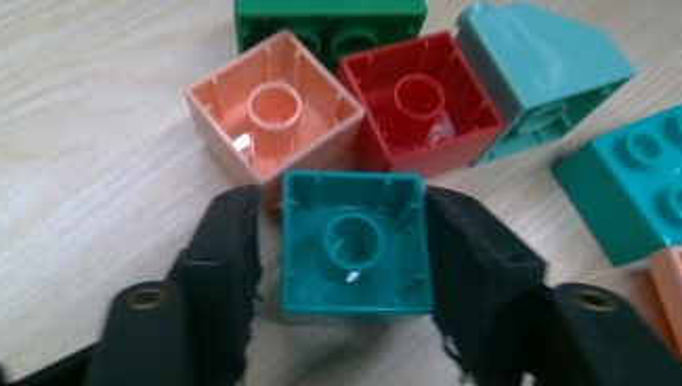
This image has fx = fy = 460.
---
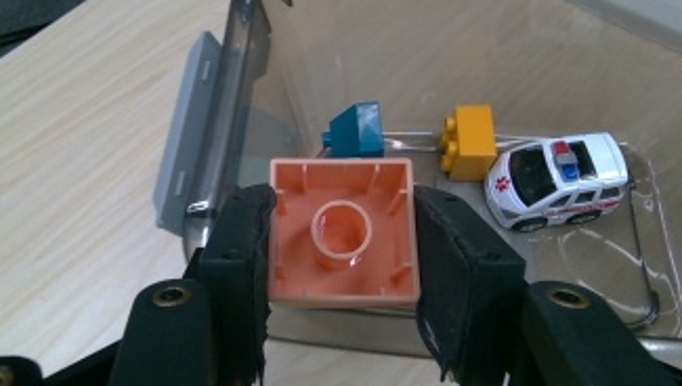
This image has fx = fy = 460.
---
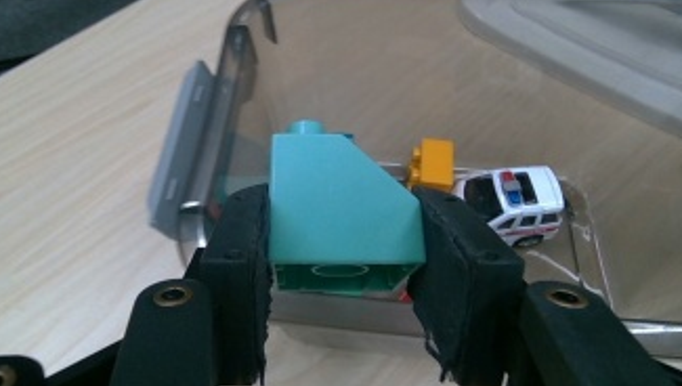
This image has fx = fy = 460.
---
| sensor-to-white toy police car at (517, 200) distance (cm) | 26.0 |
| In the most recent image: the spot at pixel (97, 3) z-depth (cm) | 135.8 |
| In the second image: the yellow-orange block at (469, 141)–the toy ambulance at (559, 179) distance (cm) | 4.8 |
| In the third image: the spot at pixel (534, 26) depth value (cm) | 23.4 |
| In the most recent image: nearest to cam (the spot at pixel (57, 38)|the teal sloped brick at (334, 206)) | teal sloped brick at (334, 206) |
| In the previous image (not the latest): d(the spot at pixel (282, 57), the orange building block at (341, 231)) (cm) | 12.5 |
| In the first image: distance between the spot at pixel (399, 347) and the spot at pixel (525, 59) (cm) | 7.6 |
